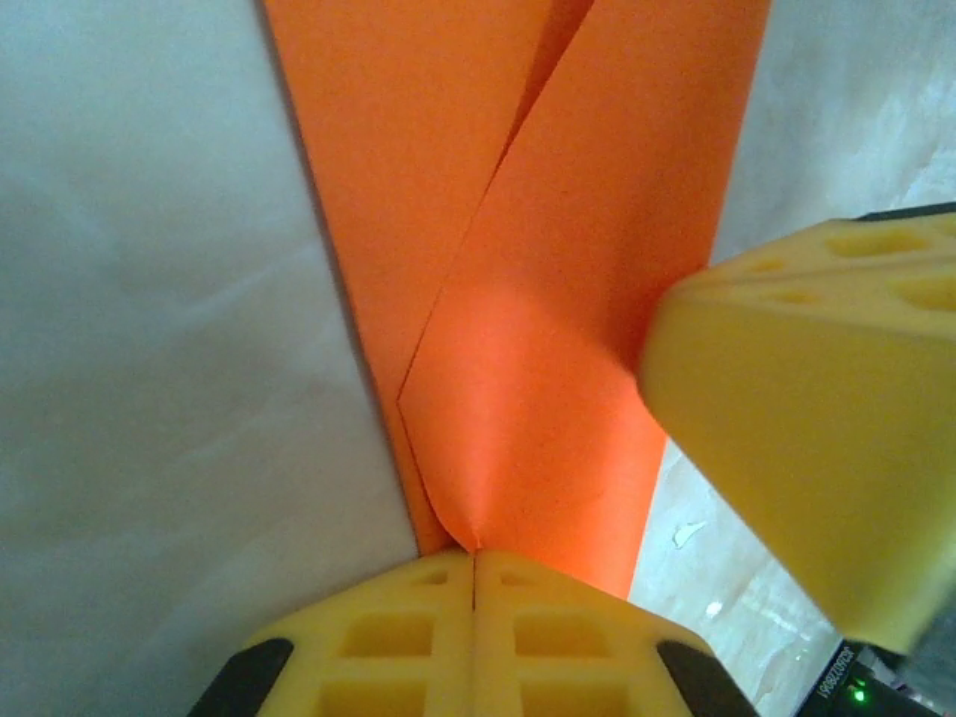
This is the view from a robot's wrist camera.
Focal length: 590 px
For the fingertips to be even with the orange sheet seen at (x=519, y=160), the arm must advance 0.9 centimeters.
